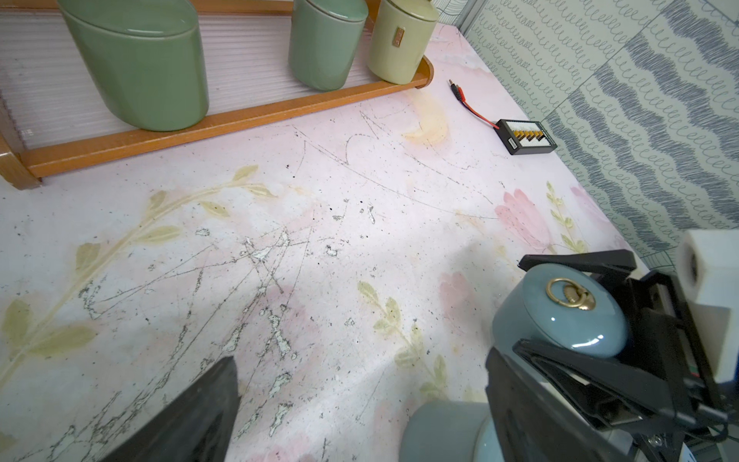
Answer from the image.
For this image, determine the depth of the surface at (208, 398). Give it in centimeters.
The camera is 7 cm from the surface at (208, 398).
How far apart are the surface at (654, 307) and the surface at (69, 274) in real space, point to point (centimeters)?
Roughly 43 cm.
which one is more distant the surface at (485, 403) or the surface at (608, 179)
The surface at (608, 179) is further.
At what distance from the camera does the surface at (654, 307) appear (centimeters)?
20 cm, roughly.
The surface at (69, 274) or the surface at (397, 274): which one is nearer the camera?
The closer one is the surface at (69, 274).
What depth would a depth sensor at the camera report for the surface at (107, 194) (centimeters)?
20 cm, roughly.
